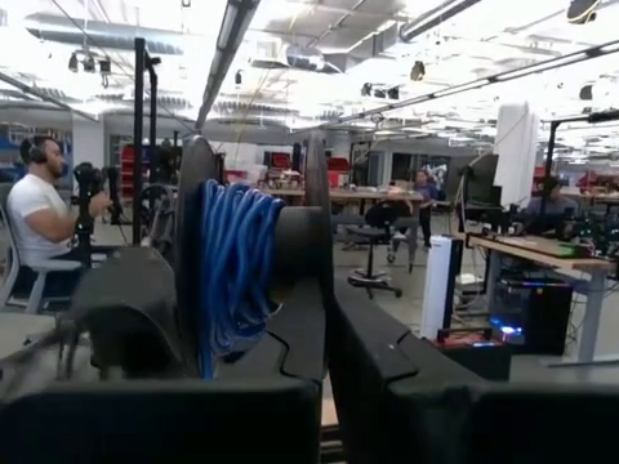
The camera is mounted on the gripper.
How far does the camera sit from the spot at (159,294)? Reply in plain English.
The distance from the camera to the spot at (159,294) is 27 cm.
For the spot at (427,329) and the spot at (383,317), how much farther from the camera is the first? Reply in plain English.
How much farther the spot at (427,329) is than the spot at (383,317) from the camera: 241 cm.
Is the spot at (486,294) more distant from the camera than 610 cm? Yes or no?
No.
